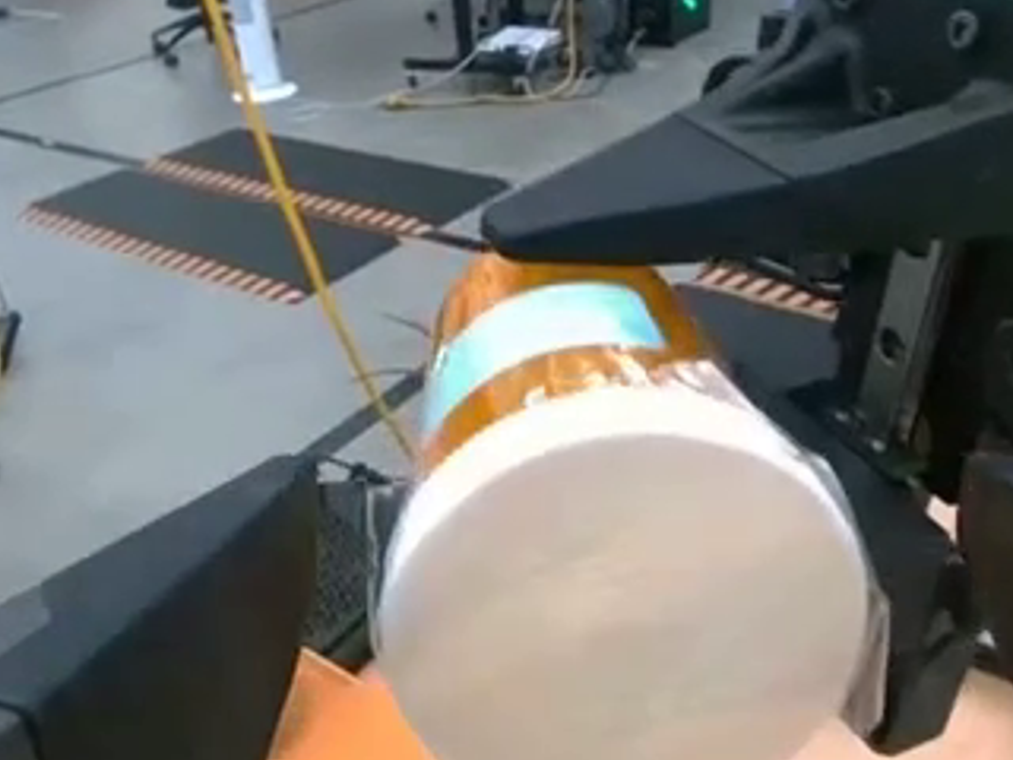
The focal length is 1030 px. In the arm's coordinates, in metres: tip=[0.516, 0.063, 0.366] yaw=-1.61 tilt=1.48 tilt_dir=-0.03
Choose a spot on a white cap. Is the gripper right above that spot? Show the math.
White cap: pixel (609, 600)
Spot straight below the gripper: (646, 505)
Gap right in the image ≈ -0.004 m
Gap up in the image ≈ -0.018 m
Image right, in the arm's axes = (cos(yaw), sin(yaw)) = (cos(-1.61), sin(-1.61)) = (-0.039, -0.999)
Image up, in the arm's axes = (-sin(yaw), cos(yaw)) = (0.999, -0.039)
Move = gap right × image right + gap up × image up = -0.004 × (-0.039, -0.999) + (-0.018) × (0.999, -0.039) = (-0.018, 0.005) m
New position = tip + move = (0.516, 0.063) + (-0.018, 0.005) = (0.498, 0.068) m
Distance to move = √((-0.018)² + 0.005²) = 0.019 m
Lined up (within 0.02 m)? 0.019 < 0.02, so yes
